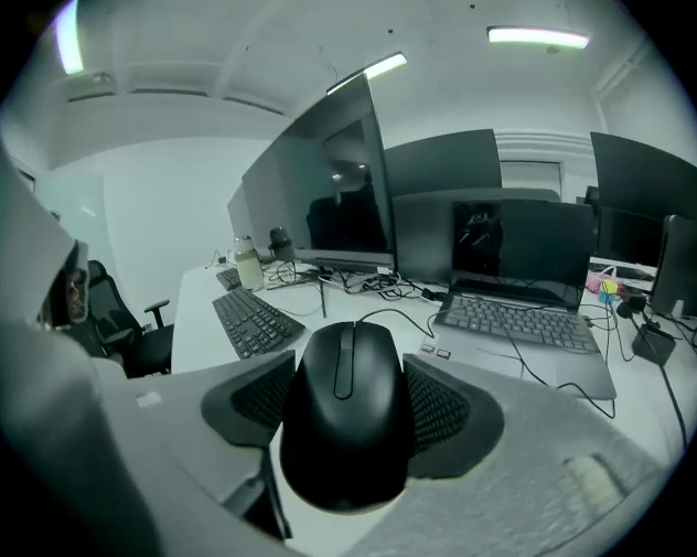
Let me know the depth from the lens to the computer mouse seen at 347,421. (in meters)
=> 0.058 m
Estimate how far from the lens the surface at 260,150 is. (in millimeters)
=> 2019 mm
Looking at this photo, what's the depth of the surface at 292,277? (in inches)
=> 25.2 in
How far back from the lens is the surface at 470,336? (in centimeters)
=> 22.3 cm
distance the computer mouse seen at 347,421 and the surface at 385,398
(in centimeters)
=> 2.0 cm
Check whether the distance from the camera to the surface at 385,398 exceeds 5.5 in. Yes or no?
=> no
